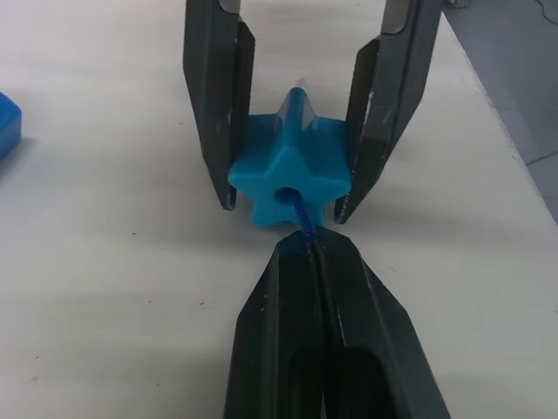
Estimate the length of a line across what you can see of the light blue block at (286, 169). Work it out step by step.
Real size ≈ 3.5 cm
Edge pixels: (252, 215), (326, 118)
Size in the image = √((326 - 252)² + (215 - 118)²) = 122 px
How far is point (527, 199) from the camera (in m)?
0.117
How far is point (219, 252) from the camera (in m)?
0.098
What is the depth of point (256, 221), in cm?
9.9
